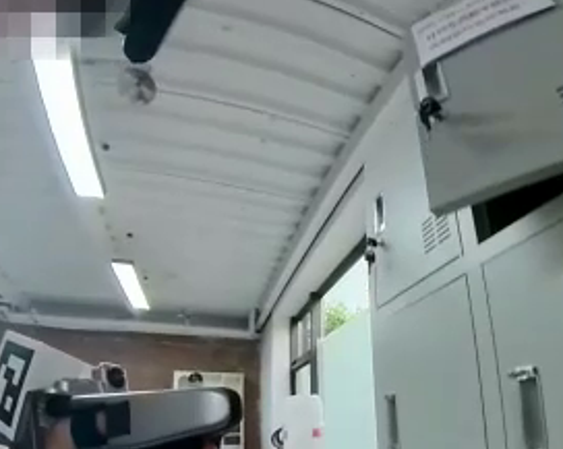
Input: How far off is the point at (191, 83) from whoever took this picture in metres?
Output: 1.94
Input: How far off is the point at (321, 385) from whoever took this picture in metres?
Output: 2.87
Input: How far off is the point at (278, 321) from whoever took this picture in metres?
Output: 4.27
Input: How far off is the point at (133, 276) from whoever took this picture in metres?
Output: 3.31
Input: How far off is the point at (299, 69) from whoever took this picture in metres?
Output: 1.80
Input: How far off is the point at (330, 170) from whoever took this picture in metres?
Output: 2.38
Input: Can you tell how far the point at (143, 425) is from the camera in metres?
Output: 0.16
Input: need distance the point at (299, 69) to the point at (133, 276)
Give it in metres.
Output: 2.55
